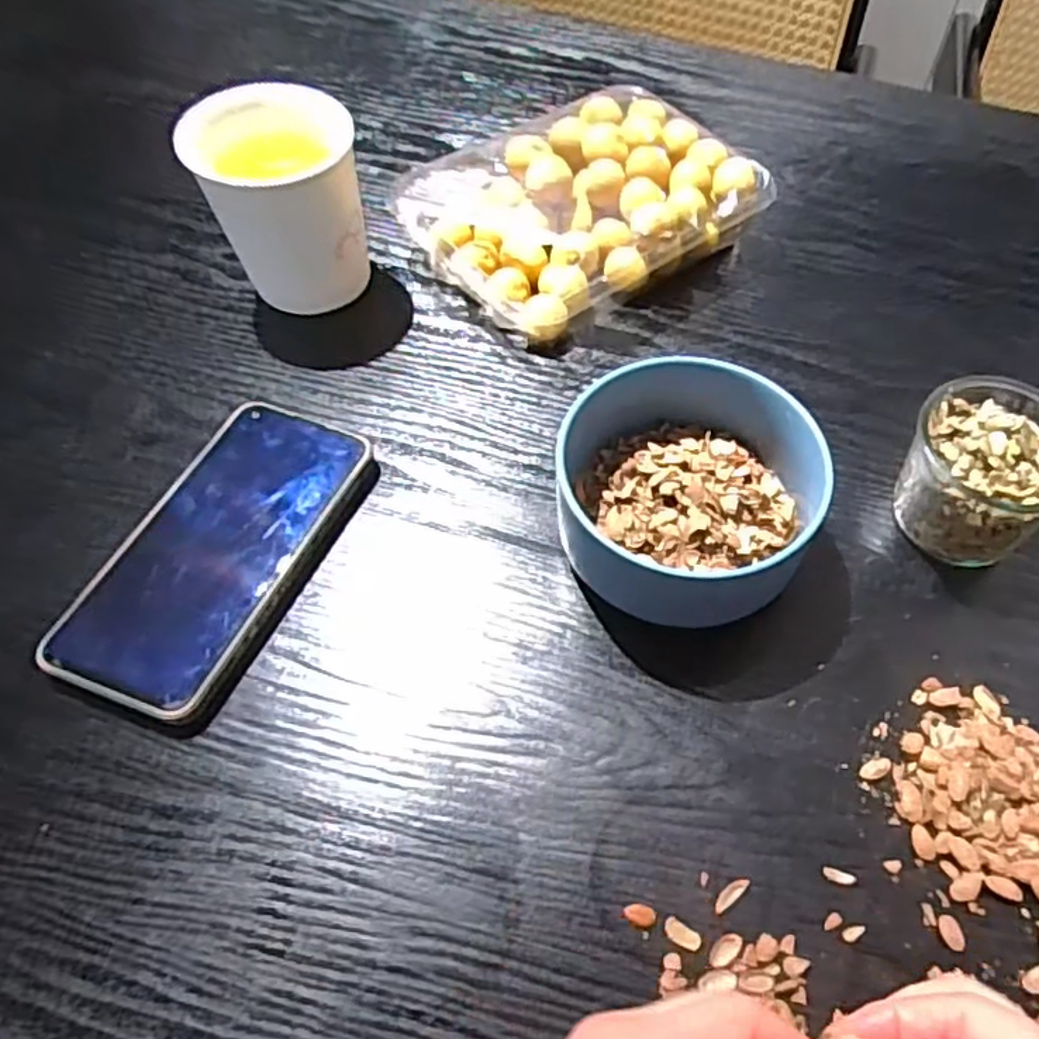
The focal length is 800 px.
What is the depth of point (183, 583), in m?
0.371
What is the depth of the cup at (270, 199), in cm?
43.9
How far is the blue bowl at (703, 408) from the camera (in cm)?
38.0
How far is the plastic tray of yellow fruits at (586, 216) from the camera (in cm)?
49.3
